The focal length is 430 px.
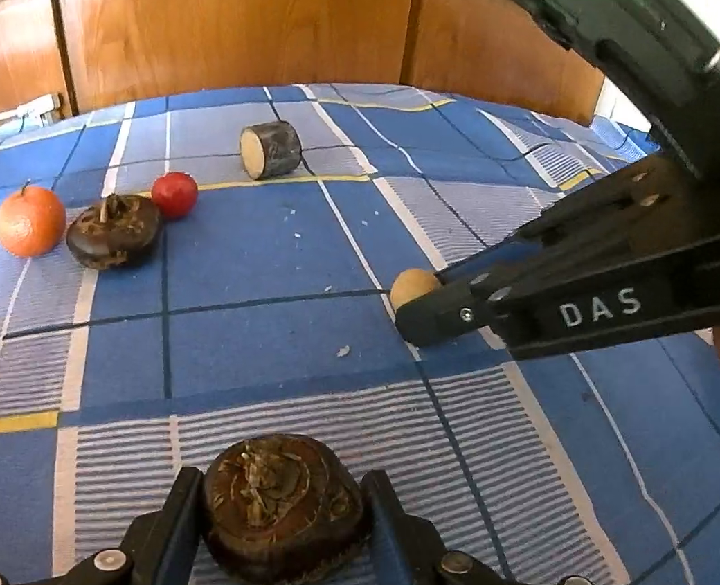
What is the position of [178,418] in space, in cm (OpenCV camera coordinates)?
(-6.0, 4.1, 12.8)

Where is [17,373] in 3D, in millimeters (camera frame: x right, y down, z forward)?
(-133, 27, 125)

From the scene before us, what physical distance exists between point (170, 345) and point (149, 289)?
0.121ft

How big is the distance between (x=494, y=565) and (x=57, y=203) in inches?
9.81

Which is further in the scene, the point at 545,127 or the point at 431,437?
the point at 545,127

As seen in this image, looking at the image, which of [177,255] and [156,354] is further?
[177,255]

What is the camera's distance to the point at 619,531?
0.396ft

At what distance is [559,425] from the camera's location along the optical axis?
0.154 metres

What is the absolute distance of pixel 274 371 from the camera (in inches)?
5.96

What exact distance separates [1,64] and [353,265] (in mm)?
441

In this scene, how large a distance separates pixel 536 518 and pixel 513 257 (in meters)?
0.098

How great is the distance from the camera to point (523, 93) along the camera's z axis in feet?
1.866

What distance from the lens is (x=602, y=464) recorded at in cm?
14.3

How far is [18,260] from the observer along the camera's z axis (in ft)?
0.566

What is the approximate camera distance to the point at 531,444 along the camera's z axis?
0.477 ft

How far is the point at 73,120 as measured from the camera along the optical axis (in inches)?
12.93
